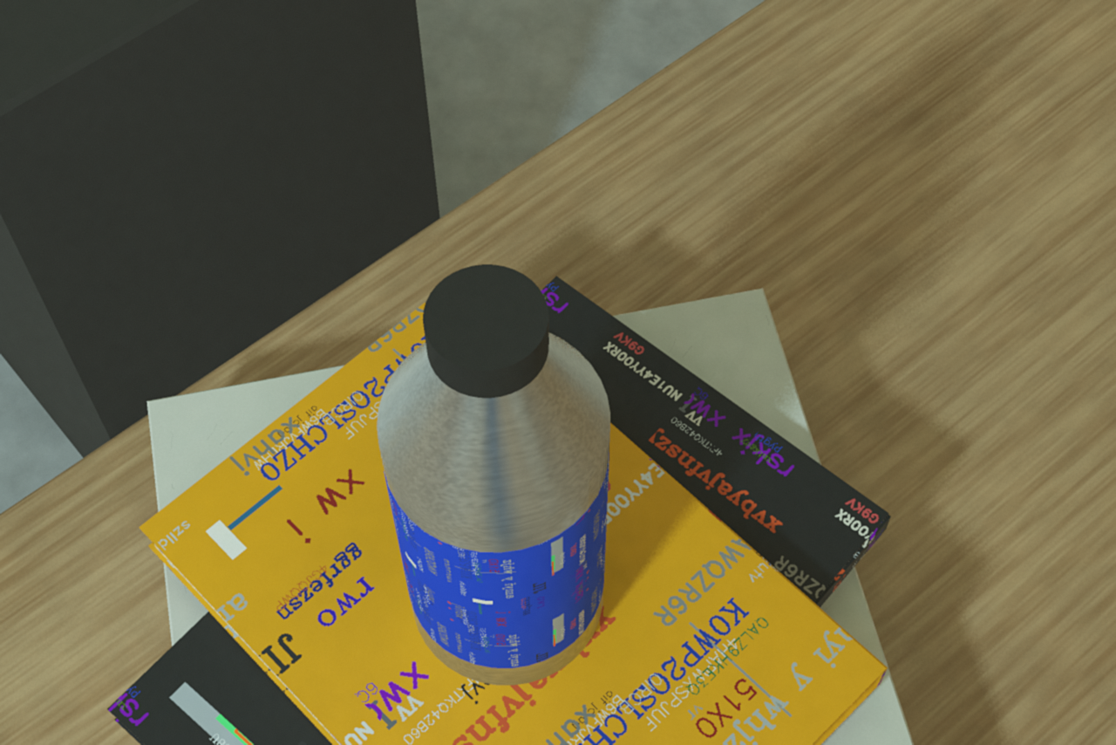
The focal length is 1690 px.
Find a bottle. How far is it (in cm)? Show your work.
Pixel: (498, 480)
Endpoints: (384, 475), (608, 475)
Size in the image = 608 - 384 = 224 px
Physical size ≈ 5.9 cm
Depth = focal length * physical size / size in the image = 1690 * 5.9 / 224 = 44.5 cm
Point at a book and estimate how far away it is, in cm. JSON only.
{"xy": [365, 657], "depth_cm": 53.4}
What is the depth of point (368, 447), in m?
0.572
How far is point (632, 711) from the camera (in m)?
0.524
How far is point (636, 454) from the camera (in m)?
0.570
